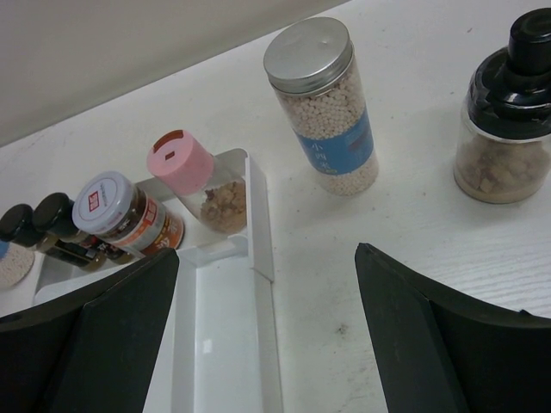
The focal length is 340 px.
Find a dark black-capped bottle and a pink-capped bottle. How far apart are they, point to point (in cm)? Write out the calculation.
Dark black-capped bottle: at (52, 217), depth ~ 30.7 cm
Pink-capped bottle: at (207, 187), depth ~ 29.7 cm
Offset in the image plane ~ 14.7 cm
Depth offset = 30.7 - 29.7 = 1.0 cm
Straight-line distance = sqrt(offset in the image plane**2 + depth offset**2) = sqrt(14.7**2 + 1.0**2) = 14.7 cm
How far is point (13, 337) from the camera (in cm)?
5.9
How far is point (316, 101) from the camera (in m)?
0.22
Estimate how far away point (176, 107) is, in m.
0.50
